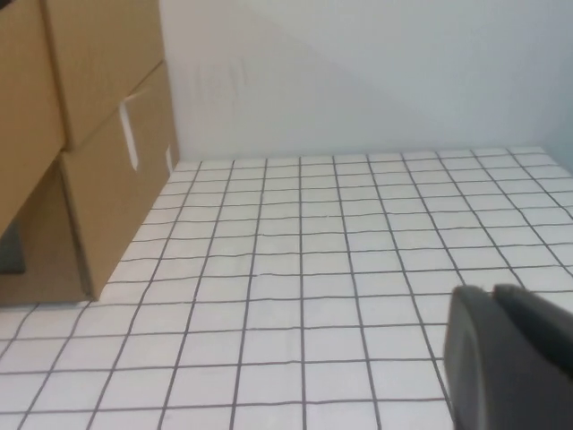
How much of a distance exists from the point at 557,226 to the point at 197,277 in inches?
14.37

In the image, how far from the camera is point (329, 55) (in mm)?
708

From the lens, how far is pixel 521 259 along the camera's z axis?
19.80 inches

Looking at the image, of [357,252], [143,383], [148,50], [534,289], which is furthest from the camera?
[148,50]

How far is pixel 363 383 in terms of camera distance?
376 millimetres

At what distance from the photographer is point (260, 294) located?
47.7 centimetres

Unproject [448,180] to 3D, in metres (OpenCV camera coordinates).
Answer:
(0.208, -0.050, 0.668)

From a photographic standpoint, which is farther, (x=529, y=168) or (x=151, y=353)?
(x=529, y=168)

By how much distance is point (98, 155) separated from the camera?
19.46 inches

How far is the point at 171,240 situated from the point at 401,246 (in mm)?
238

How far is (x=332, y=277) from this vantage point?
0.49 m

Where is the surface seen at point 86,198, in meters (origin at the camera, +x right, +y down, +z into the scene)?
(-0.166, -0.020, 0.469)

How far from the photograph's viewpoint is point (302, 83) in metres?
0.73

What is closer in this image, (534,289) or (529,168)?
(534,289)

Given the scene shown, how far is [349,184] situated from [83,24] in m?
0.35

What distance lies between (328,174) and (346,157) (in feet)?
0.21

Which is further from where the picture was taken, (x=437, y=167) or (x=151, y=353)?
(x=437, y=167)

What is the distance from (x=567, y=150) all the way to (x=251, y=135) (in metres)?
0.44

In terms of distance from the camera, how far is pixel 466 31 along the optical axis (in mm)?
690

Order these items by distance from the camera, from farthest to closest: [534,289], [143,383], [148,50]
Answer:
[148,50] → [534,289] → [143,383]

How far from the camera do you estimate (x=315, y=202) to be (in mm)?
633

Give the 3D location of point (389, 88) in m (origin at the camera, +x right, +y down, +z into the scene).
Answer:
(0.148, -0.178, 0.726)

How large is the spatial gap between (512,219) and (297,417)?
1.125ft
